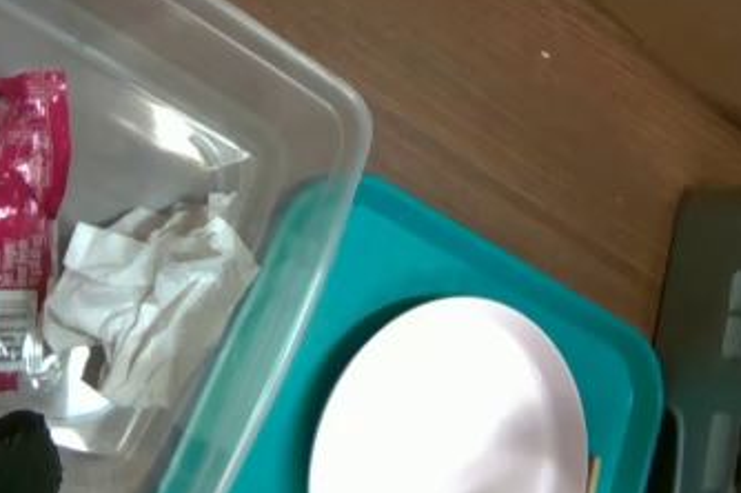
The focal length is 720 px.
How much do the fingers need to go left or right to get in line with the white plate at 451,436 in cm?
2.8 right
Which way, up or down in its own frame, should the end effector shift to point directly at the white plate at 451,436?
down
